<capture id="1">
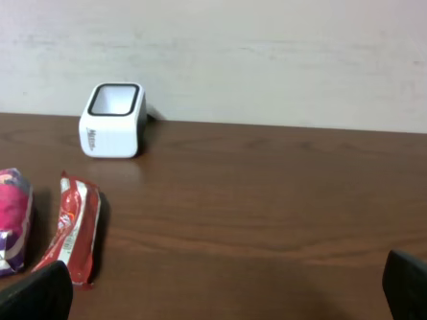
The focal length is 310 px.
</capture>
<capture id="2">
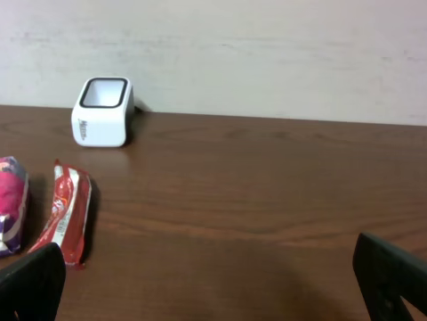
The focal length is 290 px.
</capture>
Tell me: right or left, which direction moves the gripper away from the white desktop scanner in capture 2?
right
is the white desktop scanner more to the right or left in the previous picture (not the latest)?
left
